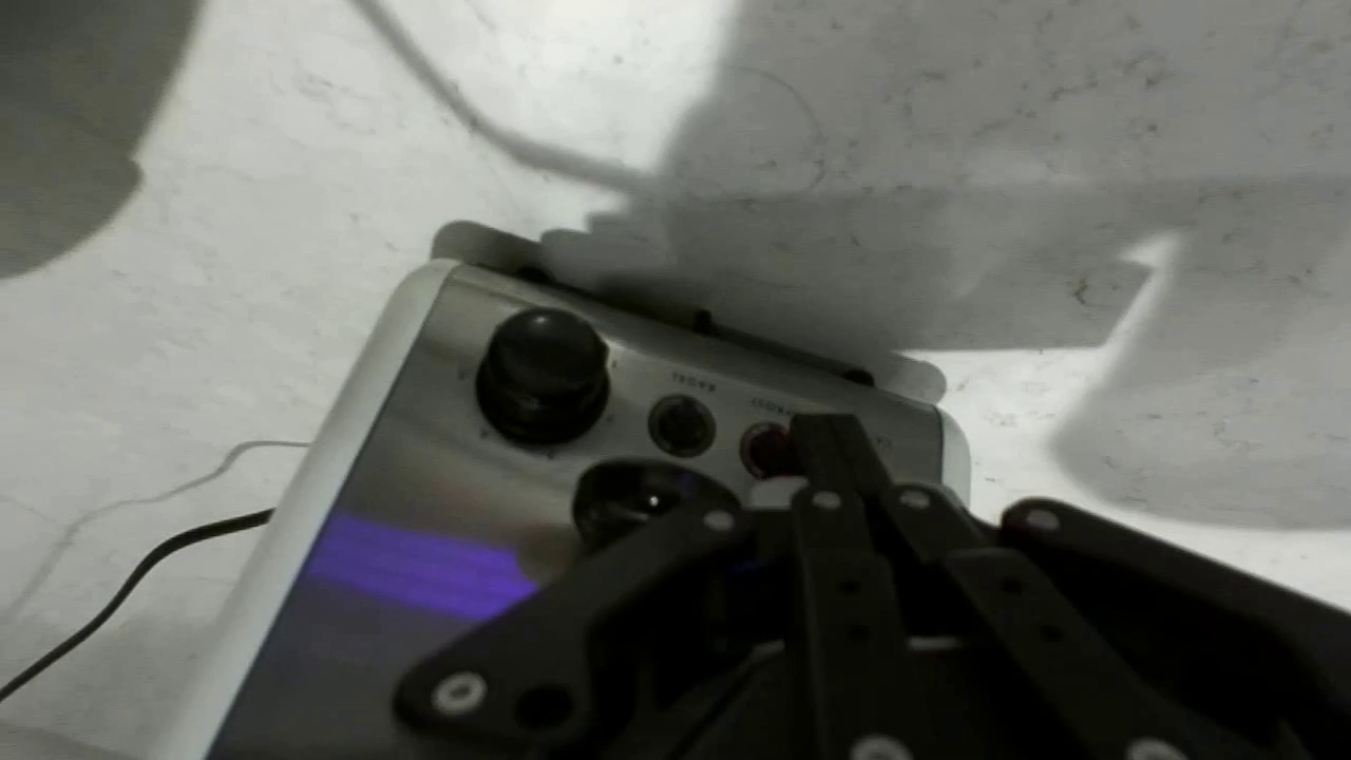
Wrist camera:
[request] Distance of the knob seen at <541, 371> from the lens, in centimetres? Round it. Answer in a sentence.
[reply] The z-distance from the camera to the knob seen at <541, 371> is 17 cm.
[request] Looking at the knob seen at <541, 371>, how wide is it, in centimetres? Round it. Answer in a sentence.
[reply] Side to side, the width of the knob seen at <541, 371> is about 3 cm.
